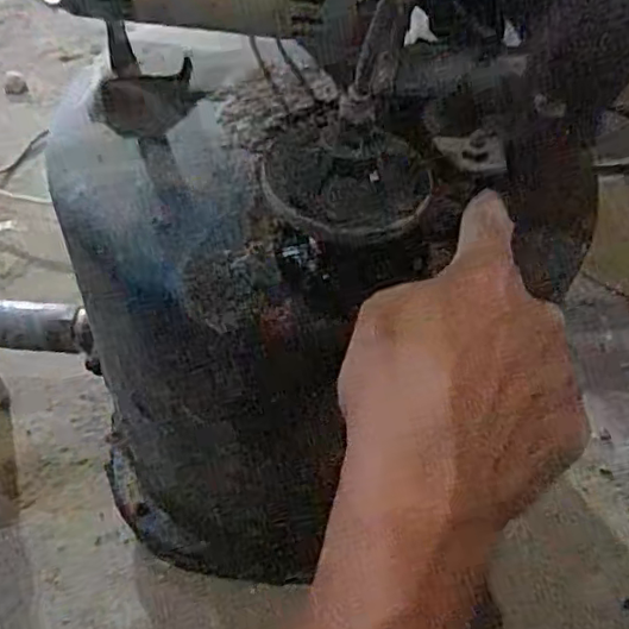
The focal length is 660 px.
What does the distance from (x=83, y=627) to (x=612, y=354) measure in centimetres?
55.7

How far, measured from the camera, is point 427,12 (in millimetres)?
304

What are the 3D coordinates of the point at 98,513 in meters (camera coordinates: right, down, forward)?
(-0.183, 0.175, 0.578)

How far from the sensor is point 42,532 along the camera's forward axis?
0.572 meters

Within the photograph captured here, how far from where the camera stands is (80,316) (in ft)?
1.844

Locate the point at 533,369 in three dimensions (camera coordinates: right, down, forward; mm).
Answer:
(81, 21, 236)

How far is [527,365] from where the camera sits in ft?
0.767

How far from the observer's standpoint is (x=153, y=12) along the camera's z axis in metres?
0.331

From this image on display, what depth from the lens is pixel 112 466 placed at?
0.564 metres

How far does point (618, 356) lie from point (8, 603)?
24.01 inches

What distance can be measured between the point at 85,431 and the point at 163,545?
15.5cm

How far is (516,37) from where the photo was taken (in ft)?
1.011

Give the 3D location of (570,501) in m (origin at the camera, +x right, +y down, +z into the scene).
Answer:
(0.232, 0.170, 0.566)

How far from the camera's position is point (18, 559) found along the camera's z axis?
1.831 ft

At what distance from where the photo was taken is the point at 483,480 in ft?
0.695
